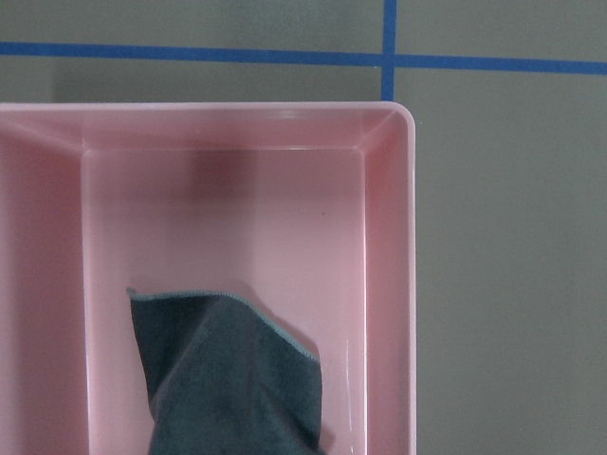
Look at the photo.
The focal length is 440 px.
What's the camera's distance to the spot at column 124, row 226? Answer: 34.4 cm
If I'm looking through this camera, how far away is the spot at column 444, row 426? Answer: 36.1 cm
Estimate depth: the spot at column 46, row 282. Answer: 30.1 cm
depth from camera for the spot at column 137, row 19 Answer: 34.3 cm
